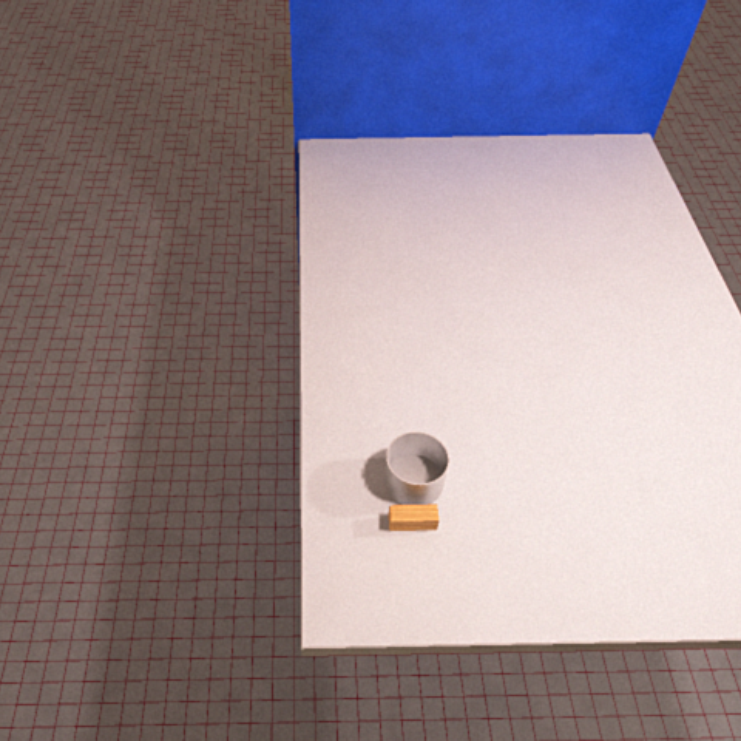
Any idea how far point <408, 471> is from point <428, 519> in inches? 3.6
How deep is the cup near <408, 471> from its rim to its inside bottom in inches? 2.1
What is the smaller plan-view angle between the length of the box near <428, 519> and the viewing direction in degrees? 83
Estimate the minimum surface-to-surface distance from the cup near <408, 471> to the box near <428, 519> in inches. 0.4
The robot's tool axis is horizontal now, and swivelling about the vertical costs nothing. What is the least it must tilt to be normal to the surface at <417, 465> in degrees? 89
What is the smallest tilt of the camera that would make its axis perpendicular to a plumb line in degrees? 51
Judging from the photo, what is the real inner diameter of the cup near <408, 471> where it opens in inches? 3.1
